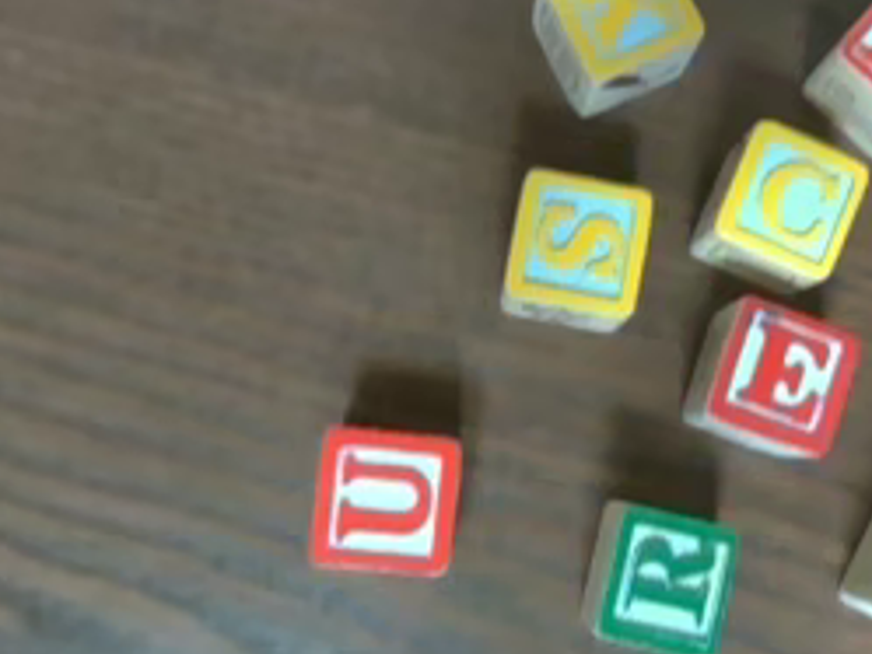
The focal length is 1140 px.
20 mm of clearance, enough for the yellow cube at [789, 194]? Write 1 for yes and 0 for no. 0
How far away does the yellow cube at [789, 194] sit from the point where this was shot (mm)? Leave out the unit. 264
